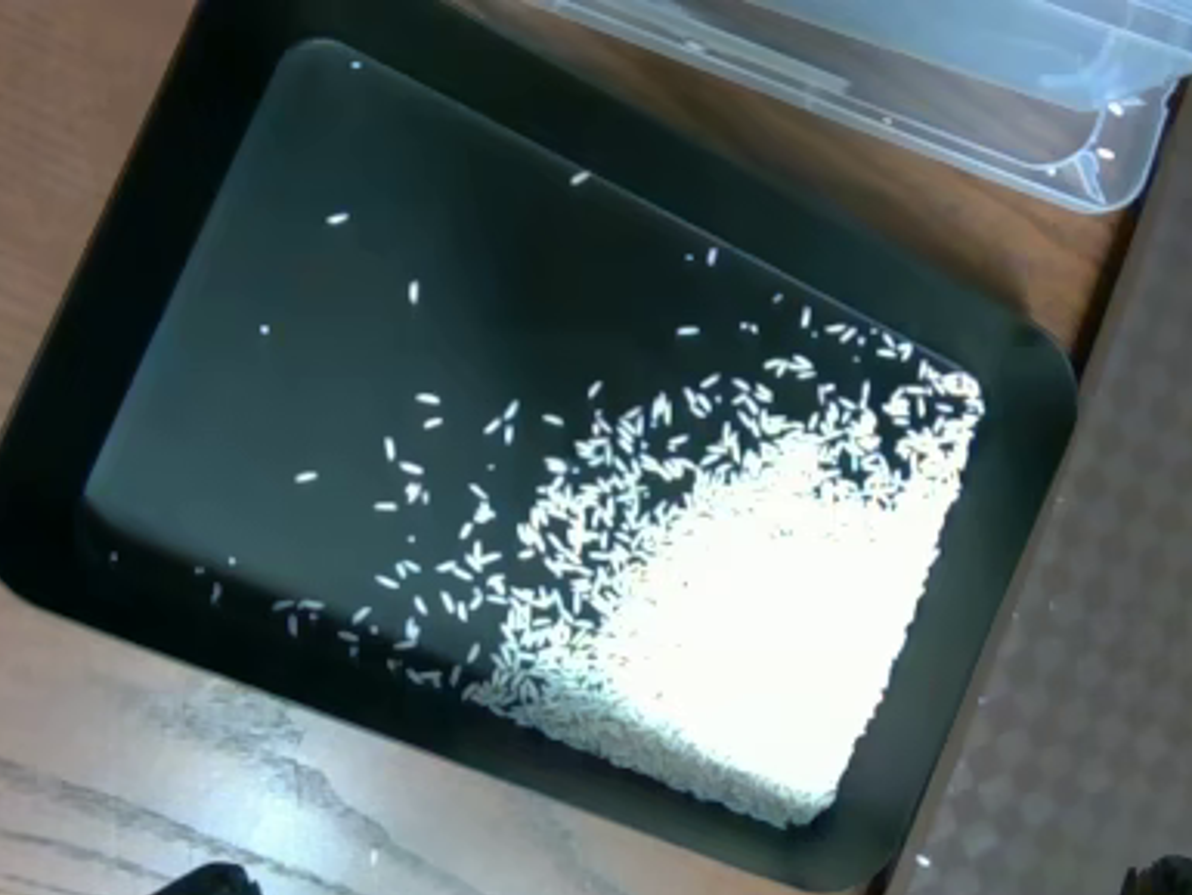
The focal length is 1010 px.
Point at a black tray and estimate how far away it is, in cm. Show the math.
Pixel: (422, 128)
Opposite edges: (92, 245), (993, 610)
Size in pixels = sqrt((993 - 92)^2 + (610 - 245)^2) = 972 px
Physical size: about 30.0 cm
Depth = focal length * physical size / size in pixels = 1010 * 30.0 / 972 = 31.2 cm
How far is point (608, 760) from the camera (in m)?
0.33
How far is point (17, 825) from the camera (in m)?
0.29
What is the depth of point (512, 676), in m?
0.32
